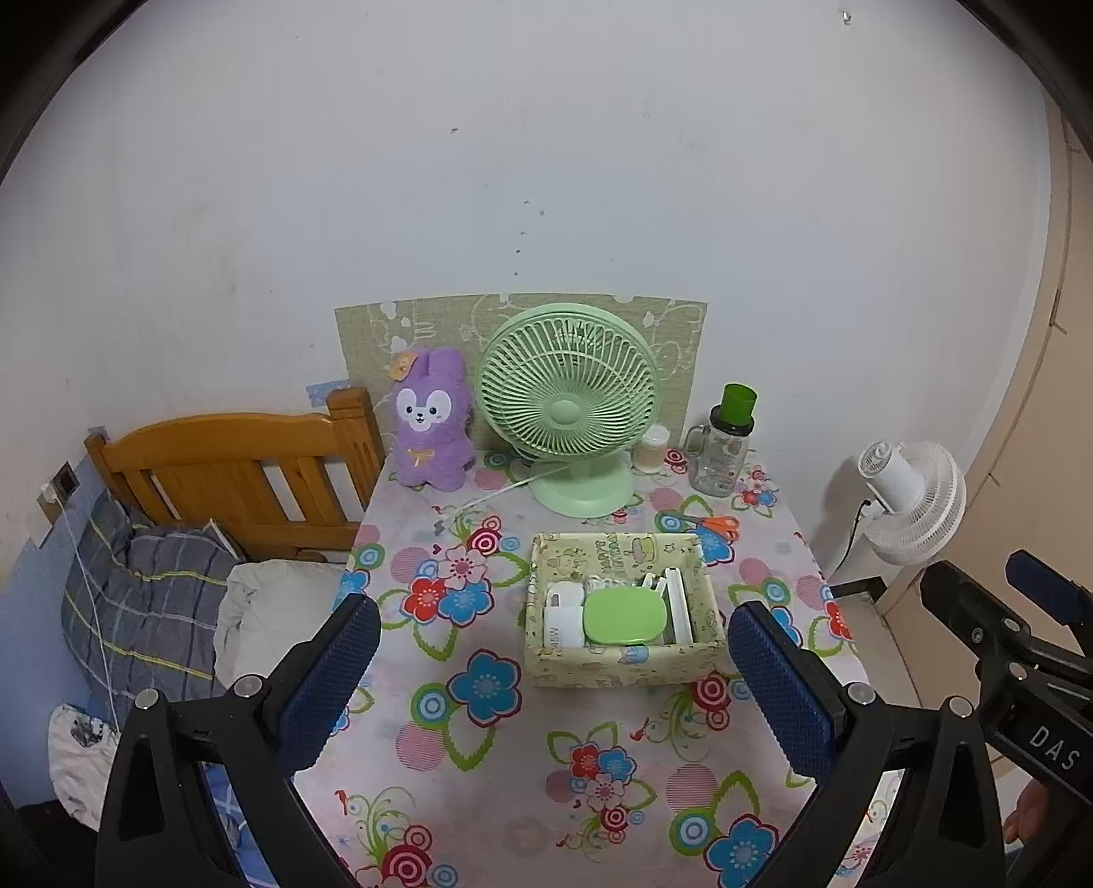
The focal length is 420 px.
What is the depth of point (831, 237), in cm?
50.3
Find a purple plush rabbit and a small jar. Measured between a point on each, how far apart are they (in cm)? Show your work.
Purple plush rabbit: at (434, 448), depth ≈ 62.9 cm
Small jar: at (650, 451), depth ≈ 68.9 cm
Difference across the image ≈ 34.6 cm
Depth difference = 68.9 − 62.9 = 6.0 cm
Straight-line distance = √(difference across the image² + depth difference²) = √(34.6² + 6.0²) = 35.1 cm
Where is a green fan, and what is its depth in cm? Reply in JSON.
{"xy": [567, 386], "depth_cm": 44.4}
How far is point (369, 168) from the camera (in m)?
0.429
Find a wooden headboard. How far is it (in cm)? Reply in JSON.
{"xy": [206, 460], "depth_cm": 68.4}
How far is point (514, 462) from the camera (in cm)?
73.3
